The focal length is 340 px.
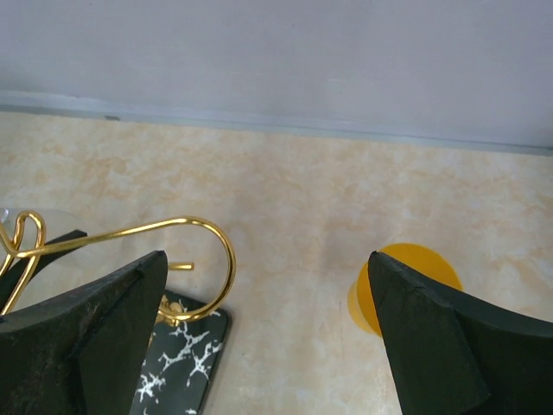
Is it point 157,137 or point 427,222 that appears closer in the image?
point 427,222

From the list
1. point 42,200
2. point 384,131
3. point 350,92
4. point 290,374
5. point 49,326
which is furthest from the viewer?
point 42,200

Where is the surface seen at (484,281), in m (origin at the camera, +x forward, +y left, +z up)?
(0.414, -0.257, -0.088)

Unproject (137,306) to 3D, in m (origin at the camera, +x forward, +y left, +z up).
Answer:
(0.116, 0.048, -0.033)

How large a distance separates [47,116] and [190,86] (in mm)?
286

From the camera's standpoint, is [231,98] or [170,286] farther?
[231,98]

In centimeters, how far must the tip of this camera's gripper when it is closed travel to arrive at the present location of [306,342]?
30.7

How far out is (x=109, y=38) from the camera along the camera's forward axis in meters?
0.429

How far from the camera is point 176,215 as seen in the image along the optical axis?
19.36 inches

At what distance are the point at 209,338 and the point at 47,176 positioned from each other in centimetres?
37.9

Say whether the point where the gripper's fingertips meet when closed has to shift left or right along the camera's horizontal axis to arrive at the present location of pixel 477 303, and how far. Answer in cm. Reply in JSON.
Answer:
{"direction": "right", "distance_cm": 5.8}

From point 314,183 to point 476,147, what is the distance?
0.231 meters

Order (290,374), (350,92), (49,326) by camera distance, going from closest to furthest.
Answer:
(49,326), (290,374), (350,92)

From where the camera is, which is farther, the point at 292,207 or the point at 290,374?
the point at 292,207

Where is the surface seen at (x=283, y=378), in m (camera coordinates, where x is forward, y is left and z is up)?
(0.408, -0.009, -0.203)

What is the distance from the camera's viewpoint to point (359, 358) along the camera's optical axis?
40.4cm

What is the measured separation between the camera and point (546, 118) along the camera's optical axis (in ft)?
1.382

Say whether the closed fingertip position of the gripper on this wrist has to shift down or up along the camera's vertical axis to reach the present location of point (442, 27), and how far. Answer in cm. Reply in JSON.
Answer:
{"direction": "up", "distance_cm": 20.0}

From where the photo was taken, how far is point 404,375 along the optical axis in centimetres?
11.0

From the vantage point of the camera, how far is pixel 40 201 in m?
0.529

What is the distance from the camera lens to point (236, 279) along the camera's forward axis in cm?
45.3

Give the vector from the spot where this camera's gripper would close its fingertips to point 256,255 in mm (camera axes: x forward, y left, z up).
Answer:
(310, 24, -41)

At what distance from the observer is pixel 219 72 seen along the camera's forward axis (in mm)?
455

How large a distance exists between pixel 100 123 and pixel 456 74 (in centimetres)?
53.1

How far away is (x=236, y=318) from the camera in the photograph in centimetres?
43.7

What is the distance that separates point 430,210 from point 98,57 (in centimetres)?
50.5

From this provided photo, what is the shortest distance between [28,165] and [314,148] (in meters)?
0.470
